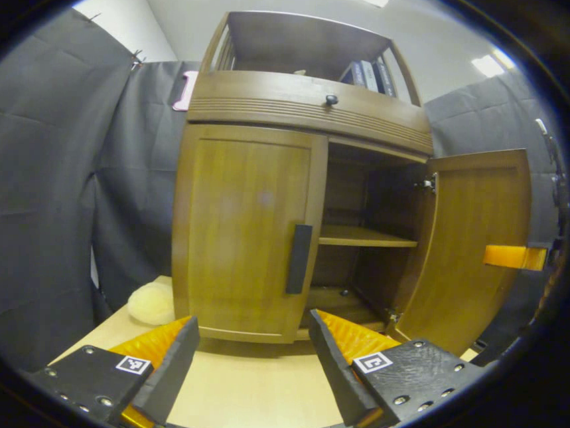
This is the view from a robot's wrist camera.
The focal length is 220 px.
What's the camera depth reading for the surface at (107, 276)?
Answer: 73.5 centimetres
I'd like to know the distance between the surface at (133, 244) and the surface at (301, 280).
Answer: 82.5 centimetres
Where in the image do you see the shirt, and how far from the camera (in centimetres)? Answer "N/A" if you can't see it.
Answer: N/A
Find a wooden shoe cabinet and give the pixel. Answer "N/A" if you can't see it.
Answer: (292, 121)
